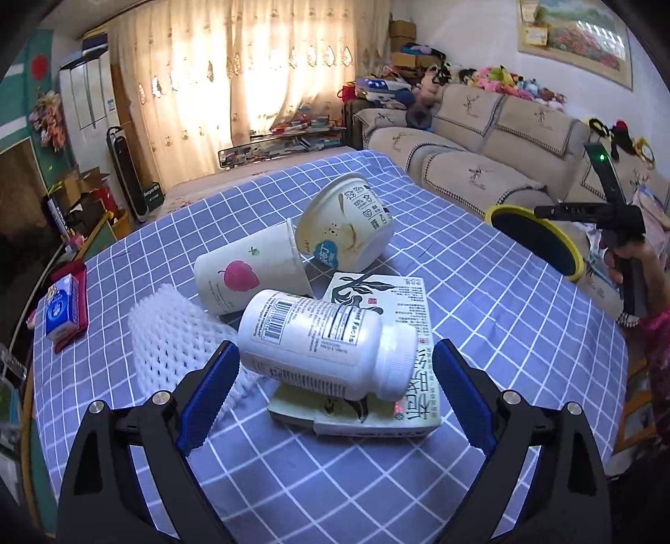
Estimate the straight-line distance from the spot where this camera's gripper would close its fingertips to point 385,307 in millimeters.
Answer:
59

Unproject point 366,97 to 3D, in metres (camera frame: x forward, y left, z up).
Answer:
(1.937, -0.310, 1.634)

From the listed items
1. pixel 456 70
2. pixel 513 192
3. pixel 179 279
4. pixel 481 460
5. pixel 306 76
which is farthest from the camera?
pixel 306 76

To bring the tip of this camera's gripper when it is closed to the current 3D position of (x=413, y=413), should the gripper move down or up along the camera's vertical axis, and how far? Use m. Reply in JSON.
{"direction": "down", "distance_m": 0.040}

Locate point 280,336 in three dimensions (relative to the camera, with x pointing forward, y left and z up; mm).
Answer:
(110, 23, -27)

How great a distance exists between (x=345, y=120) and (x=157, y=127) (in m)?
1.944

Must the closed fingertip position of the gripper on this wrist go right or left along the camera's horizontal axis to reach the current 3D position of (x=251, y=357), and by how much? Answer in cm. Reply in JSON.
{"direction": "left", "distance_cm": 3.7}

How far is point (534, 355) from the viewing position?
0.544 feet

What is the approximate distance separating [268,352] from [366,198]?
14.6cm

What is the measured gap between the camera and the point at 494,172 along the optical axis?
1.098 meters

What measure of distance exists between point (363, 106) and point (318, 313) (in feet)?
8.130

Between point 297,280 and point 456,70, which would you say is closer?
point 297,280

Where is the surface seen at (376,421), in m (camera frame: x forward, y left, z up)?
(0.120, -0.023, -0.077)

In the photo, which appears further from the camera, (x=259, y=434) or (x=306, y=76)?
(x=306, y=76)

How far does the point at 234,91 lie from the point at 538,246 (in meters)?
2.746

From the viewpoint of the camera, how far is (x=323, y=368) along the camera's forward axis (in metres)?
0.104

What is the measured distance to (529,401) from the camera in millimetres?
137

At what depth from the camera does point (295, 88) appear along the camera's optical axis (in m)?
2.142

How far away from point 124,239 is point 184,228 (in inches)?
3.86

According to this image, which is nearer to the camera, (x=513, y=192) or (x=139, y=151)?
(x=513, y=192)

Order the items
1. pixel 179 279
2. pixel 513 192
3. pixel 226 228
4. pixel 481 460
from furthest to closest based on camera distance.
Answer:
pixel 513 192 > pixel 226 228 > pixel 179 279 > pixel 481 460

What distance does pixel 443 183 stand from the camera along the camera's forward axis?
1312 millimetres

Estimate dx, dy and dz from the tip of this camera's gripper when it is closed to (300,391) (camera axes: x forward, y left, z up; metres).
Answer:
(0.004, 0.018, -0.031)

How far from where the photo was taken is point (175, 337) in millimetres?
167

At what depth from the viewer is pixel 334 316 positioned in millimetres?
114

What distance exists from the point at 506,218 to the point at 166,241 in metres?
0.621

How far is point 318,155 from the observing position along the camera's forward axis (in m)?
2.139
